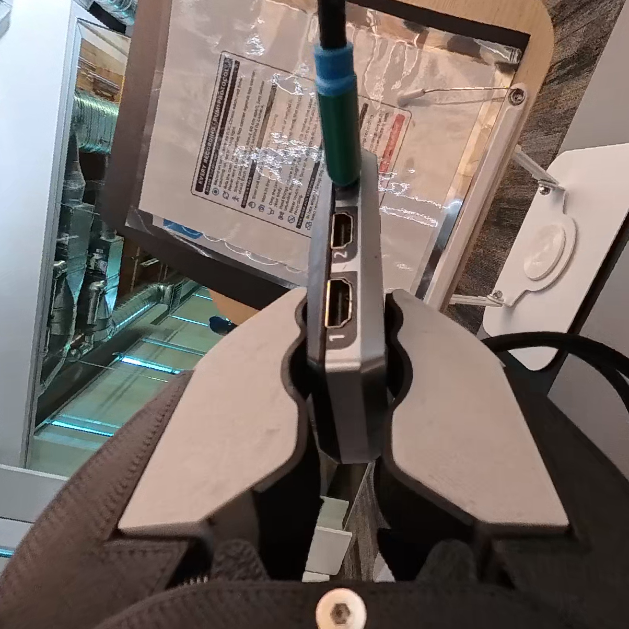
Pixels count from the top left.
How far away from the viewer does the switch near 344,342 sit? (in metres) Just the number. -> 0.092
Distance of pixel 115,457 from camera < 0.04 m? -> nope
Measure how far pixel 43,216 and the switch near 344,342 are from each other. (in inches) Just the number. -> 120.5
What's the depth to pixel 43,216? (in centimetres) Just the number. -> 266.0
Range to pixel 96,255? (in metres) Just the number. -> 4.259
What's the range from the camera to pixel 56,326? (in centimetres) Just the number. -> 369.0
